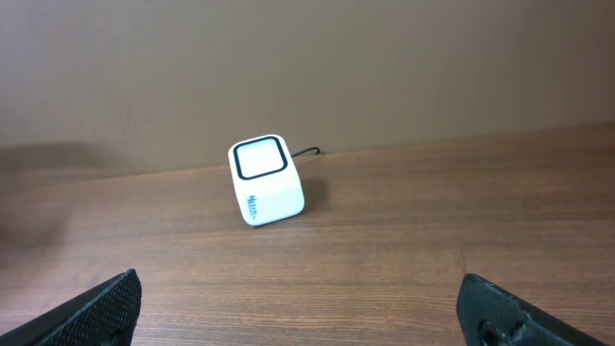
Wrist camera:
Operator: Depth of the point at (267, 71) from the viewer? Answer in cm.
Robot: 57 cm
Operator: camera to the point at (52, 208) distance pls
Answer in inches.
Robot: 26 in
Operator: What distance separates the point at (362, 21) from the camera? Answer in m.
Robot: 0.51 m
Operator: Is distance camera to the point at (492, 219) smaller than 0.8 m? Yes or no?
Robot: Yes
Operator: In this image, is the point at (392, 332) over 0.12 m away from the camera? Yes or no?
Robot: Yes
